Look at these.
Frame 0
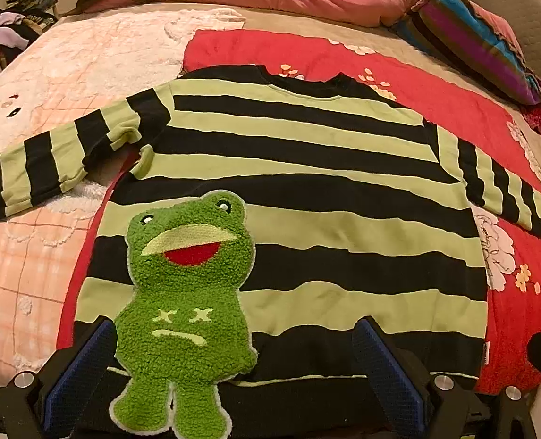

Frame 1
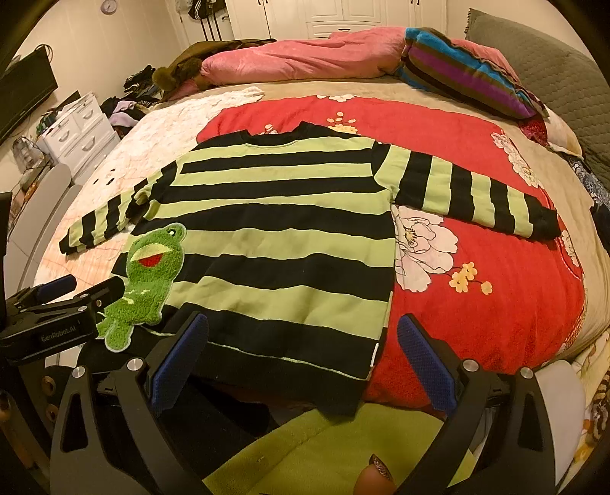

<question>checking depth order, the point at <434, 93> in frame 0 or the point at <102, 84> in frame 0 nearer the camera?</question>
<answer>The point at <102, 84> in frame 0</answer>
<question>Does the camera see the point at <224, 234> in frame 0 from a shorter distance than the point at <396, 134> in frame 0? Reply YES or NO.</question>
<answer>YES</answer>
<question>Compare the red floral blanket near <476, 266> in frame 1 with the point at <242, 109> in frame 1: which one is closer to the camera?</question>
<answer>The red floral blanket near <476, 266> in frame 1</answer>
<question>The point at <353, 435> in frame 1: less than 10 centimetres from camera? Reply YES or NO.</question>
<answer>NO</answer>
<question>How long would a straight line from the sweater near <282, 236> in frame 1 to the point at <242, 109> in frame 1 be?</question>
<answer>47.5 centimetres</answer>
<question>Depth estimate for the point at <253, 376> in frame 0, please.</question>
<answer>19.1 centimetres</answer>
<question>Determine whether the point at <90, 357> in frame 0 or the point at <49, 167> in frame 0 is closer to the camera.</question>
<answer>The point at <90, 357> in frame 0</answer>
